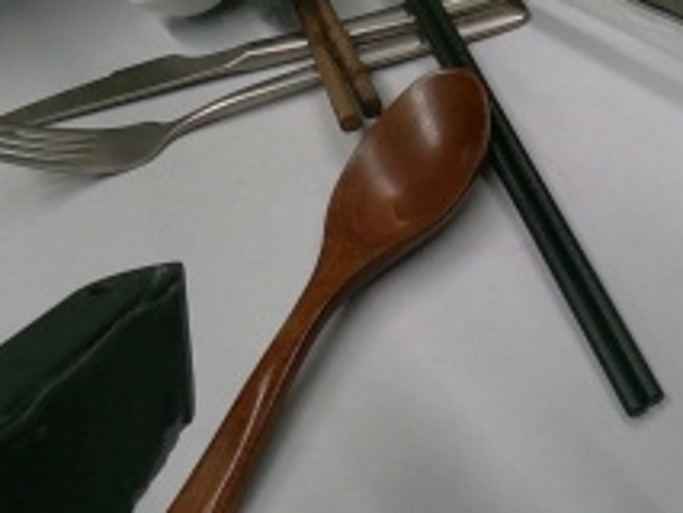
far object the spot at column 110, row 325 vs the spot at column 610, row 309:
the spot at column 610, row 309
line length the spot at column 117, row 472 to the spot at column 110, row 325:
0.6 inches
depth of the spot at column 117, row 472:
3.1 inches
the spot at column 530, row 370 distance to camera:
6.1 inches
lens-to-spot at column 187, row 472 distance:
6.5 inches
